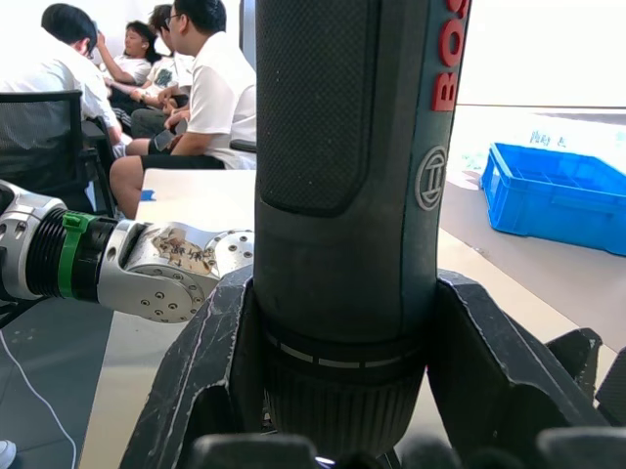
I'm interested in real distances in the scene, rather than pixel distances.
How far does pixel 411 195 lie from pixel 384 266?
0.042 ft

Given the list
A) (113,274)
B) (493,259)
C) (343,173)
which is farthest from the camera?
(493,259)

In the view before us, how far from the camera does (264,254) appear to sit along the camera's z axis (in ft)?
0.239

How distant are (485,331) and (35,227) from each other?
0.869 ft

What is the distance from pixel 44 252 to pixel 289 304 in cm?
23.2

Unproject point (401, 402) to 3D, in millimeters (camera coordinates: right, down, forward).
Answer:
(19, 36, 80)

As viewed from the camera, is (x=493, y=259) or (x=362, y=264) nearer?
(x=362, y=264)

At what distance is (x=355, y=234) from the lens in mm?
63

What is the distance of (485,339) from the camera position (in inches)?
2.42

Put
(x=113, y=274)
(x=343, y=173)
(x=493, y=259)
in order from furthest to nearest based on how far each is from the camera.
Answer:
(x=493, y=259) → (x=113, y=274) → (x=343, y=173)

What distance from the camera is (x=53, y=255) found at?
23.7 centimetres

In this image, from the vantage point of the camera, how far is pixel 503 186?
0.542m

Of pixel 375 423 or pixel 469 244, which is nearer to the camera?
pixel 375 423

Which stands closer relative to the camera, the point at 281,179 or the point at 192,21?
the point at 281,179

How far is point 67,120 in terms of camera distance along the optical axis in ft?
3.807

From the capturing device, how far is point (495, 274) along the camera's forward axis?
0.418 m

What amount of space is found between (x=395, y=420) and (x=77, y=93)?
128.2 cm

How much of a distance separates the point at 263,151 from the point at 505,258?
0.464 metres

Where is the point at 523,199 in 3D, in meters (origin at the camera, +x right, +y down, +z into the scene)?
(0.287, -0.044, 0.517)

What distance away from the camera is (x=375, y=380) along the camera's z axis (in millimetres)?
73

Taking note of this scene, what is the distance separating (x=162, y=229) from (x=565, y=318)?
0.349 m

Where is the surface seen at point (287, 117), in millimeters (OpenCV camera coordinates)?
(-4, -18, 62)

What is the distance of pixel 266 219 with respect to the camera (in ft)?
0.231
